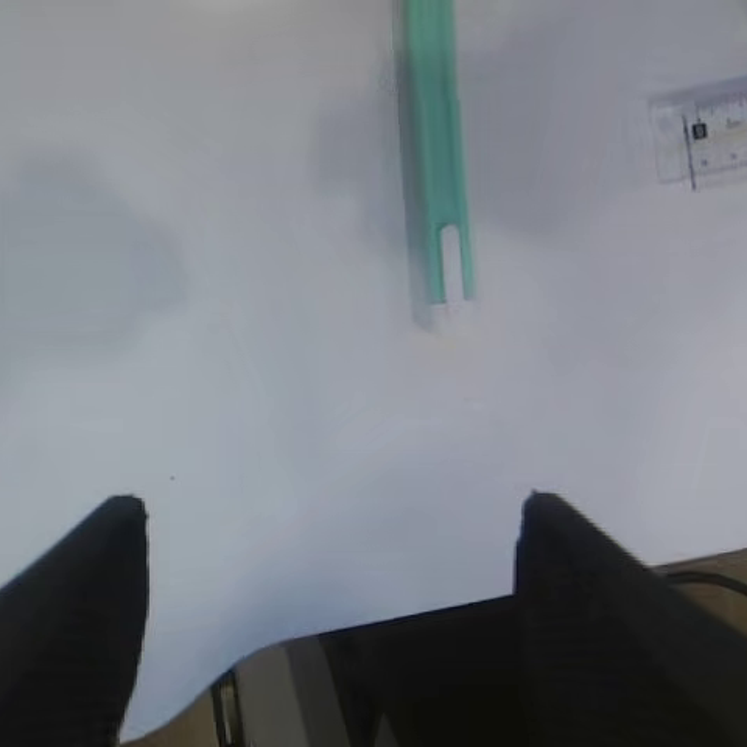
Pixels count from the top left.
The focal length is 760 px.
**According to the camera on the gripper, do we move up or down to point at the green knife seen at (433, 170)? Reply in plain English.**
Aiming the end effector at the green knife seen at (433, 170) requires, in the camera image, a move up.

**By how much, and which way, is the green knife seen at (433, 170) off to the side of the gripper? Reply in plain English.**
The arm's lateral step to align the jaws with the green knife seen at (433, 170) is 1.3 in to the right.

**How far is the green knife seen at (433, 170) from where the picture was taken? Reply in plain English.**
The distance between the lens and the green knife seen at (433, 170) is 9.8 in.

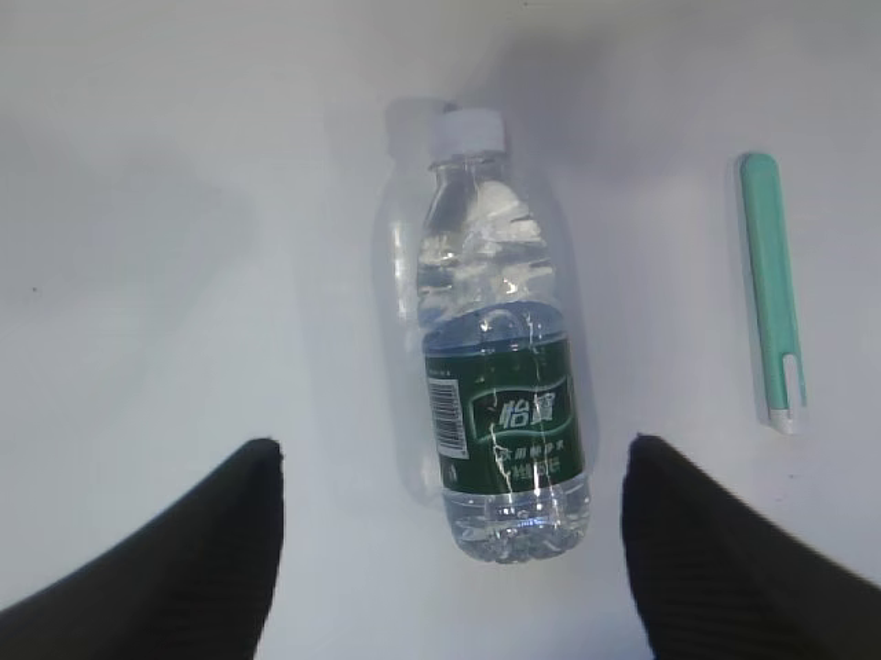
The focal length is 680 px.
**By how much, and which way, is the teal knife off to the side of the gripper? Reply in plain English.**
The arm's lateral step to align the jaws with the teal knife is 5.8 in to the right.

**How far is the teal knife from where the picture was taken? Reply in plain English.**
The distance between the lens and the teal knife is 12.2 in.

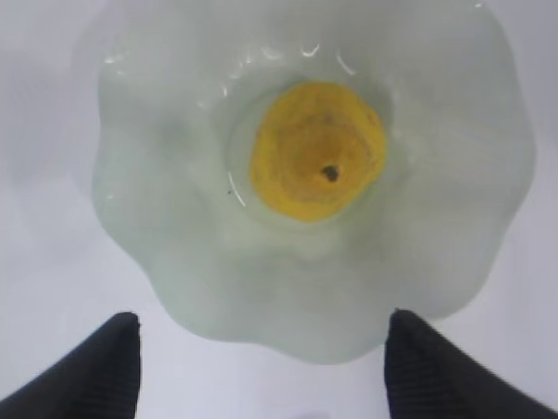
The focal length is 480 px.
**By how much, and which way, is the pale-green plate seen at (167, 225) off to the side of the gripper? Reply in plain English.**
The arm's lateral step to align the jaws with the pale-green plate is 2.2 in to the left.

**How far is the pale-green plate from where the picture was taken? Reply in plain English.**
The distance between the lens and the pale-green plate is 11.5 in.

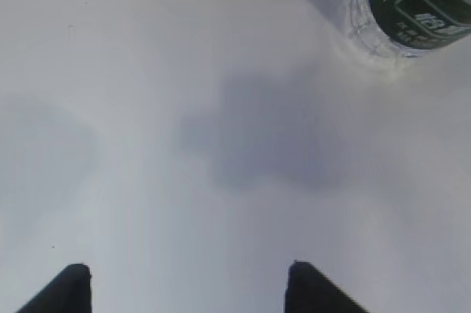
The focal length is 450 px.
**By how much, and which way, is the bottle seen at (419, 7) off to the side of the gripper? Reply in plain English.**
The arm's lateral step to align the jaws with the bottle seen at (419, 7) is 4.1 in to the right.

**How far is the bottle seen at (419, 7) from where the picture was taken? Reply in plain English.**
The distance between the lens and the bottle seen at (419, 7) is 8.1 in.

